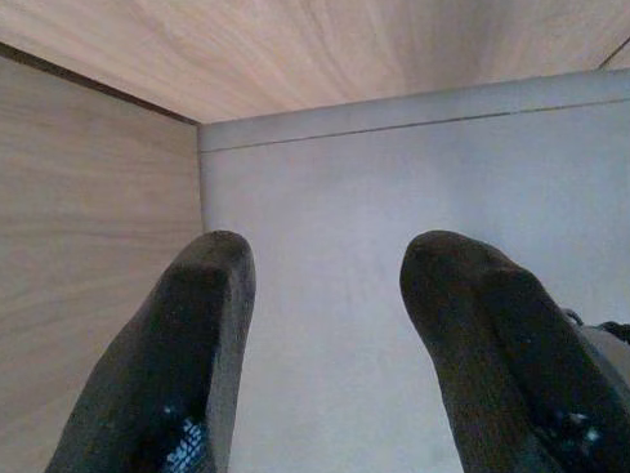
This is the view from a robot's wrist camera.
**Question:** Camera-to-point at (250, 151) range?
**Answer:** 72.7cm, roughly.

**Question:** How far away from the viewer does the point at (522, 163) sit?
**Answer:** Close to 65.1cm.

**Question:** Between the point at (107, 361) and the point at (250, 151), how far is it?
**Answer:** My estimate is 67.6cm.

**Question:** Depth of the point at (354, 400) from the viewer?
**Answer:** About 71.3cm from the camera.

